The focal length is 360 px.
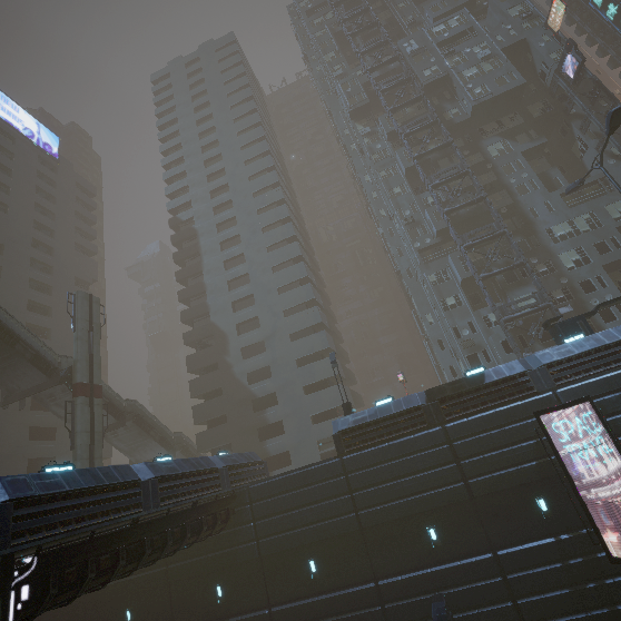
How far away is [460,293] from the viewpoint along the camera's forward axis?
35.4 metres

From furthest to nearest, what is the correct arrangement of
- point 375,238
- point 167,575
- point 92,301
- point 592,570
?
point 375,238 > point 92,301 > point 167,575 > point 592,570

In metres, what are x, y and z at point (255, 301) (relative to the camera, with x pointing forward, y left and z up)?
(42.36, 6.44, 1.18)

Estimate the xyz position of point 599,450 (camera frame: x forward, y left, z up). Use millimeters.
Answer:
(17031, -13994, -6733)

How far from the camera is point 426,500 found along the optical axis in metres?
18.6

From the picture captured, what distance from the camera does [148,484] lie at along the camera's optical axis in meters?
15.3

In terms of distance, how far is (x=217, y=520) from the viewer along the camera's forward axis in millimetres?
19472

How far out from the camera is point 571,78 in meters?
35.2

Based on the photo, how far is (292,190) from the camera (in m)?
58.8

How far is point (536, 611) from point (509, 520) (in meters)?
3.52

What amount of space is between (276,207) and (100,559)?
39.8 meters

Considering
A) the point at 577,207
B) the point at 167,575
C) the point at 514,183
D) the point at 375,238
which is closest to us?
the point at 167,575

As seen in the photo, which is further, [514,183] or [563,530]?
[514,183]

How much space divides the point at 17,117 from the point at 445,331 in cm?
6383

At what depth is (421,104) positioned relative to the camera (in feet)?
140

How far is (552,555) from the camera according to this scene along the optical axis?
16.4 m

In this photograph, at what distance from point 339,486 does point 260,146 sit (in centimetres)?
4560

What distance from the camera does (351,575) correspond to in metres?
18.8

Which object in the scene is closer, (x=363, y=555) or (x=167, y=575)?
(x=363, y=555)

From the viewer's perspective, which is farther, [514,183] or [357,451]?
[514,183]

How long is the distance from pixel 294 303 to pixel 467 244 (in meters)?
19.2

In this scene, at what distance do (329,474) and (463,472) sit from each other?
7.17 metres

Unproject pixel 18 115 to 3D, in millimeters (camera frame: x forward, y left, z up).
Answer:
(50731, 41168, 27664)
